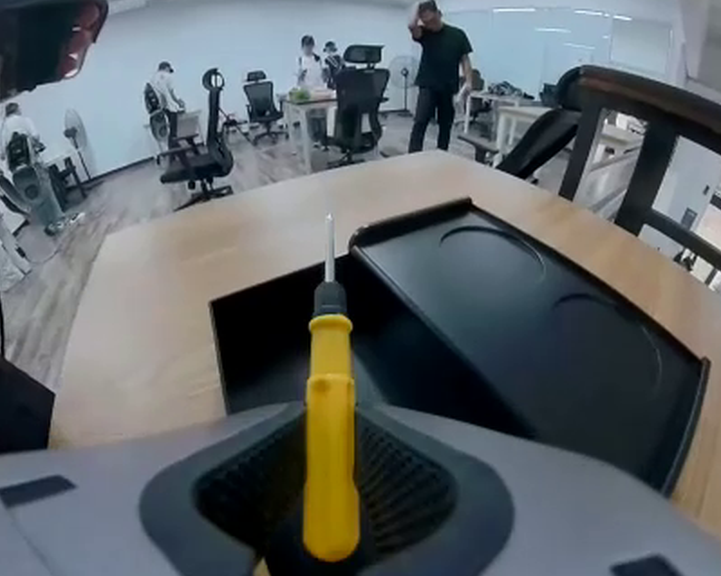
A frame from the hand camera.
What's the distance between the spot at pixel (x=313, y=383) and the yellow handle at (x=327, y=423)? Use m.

0.017

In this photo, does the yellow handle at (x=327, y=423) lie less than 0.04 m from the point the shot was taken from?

No

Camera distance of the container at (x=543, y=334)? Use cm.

15.1

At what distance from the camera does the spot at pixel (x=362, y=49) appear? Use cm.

162.3

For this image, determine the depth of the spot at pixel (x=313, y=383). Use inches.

4.4

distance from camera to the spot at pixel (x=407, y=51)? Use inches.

175.7

